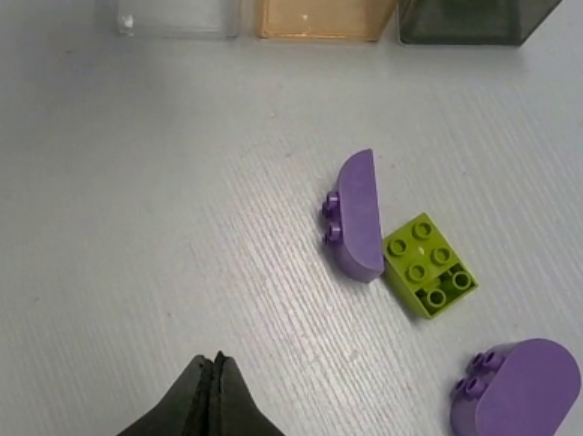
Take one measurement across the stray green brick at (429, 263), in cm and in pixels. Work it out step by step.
Actual span ≈ 3.5 cm
Edges: (393, 289), (450, 249)
Span in pixels = √((450 - 393)² + (289 - 249)²) = 70 px
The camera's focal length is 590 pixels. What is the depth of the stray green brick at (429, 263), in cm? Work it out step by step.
Depth = focal length × actual span / span in pixels = 590 × 3.5 / 70 = 29.5 cm
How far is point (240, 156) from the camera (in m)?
0.33
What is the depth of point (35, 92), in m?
0.33
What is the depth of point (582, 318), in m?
0.32
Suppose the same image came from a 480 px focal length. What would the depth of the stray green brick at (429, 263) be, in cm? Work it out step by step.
Depth = focal length × actual span / span in pixels = 480 × 3.5 / 70 = 24.0 cm
